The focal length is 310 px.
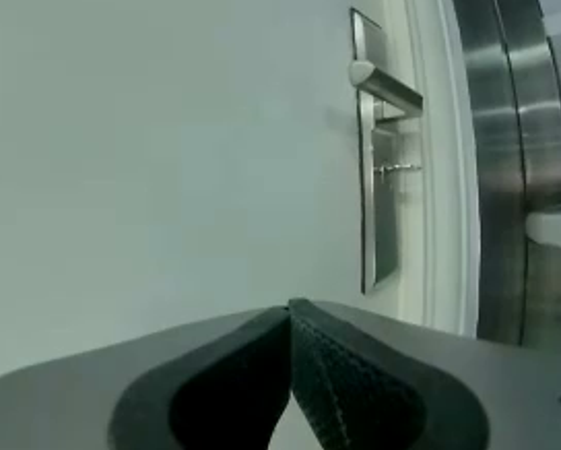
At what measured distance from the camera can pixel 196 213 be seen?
0.201m

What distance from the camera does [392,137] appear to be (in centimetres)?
35.8

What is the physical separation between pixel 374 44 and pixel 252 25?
0.651 ft

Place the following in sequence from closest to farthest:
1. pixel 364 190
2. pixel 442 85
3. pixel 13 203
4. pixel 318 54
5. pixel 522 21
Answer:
pixel 13 203
pixel 318 54
pixel 364 190
pixel 442 85
pixel 522 21

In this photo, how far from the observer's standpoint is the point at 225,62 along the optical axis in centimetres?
20.5

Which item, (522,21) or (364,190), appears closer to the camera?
(364,190)

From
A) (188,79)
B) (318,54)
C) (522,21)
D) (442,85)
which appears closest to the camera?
(188,79)

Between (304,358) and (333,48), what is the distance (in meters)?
0.299

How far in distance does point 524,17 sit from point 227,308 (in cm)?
89.3

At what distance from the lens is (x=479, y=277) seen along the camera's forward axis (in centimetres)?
59.4

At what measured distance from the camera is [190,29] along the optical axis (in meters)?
0.183

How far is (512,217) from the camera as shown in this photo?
0.586m

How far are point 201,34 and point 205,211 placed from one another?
0.126m

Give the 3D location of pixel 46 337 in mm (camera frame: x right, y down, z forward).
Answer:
(-121, 64, 143)

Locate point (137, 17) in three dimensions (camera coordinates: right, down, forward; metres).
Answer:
(-0.093, -0.127, 0.157)

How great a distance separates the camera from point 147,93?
0.170m

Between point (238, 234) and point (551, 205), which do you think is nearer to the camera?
point (238, 234)

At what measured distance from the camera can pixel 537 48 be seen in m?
0.526

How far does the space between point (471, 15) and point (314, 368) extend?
825mm

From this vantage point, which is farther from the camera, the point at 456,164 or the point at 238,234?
the point at 456,164

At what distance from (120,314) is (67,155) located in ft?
0.306

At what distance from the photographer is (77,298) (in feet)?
0.505

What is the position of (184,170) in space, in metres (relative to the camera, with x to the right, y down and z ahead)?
(-0.062, -0.034, 0.192)
